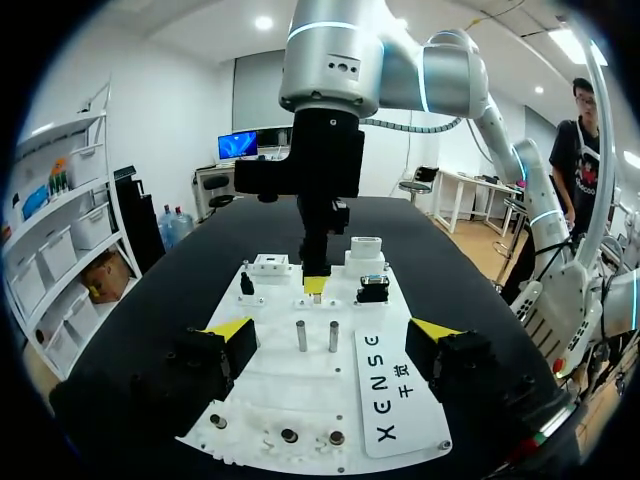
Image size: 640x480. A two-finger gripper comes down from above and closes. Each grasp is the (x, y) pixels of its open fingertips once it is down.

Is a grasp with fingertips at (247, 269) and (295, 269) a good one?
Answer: Yes

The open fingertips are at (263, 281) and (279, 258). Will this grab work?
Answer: Yes

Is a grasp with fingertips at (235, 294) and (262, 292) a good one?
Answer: Yes

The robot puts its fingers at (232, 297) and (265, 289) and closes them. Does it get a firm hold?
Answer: Yes

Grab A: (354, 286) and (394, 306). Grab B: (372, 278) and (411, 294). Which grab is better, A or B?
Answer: A

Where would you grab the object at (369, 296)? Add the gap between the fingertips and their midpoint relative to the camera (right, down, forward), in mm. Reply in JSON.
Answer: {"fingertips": [[353, 287], [393, 306]], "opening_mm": 62, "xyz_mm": [54, 66, 257]}

